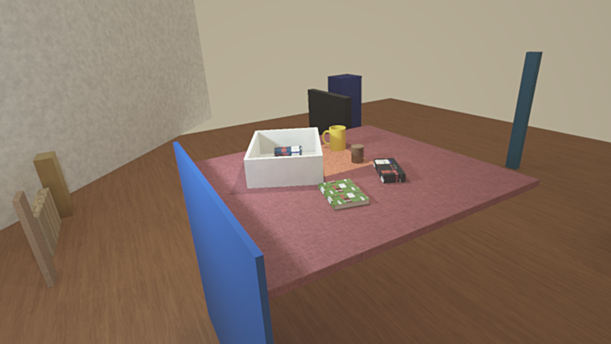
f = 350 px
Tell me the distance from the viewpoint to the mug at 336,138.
Approximately 1.68 m.

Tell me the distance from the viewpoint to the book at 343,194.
Approximately 1.23 m.

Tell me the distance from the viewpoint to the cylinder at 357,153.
Approximately 1.52 m.

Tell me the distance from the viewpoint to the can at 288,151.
Approximately 1.62 m.

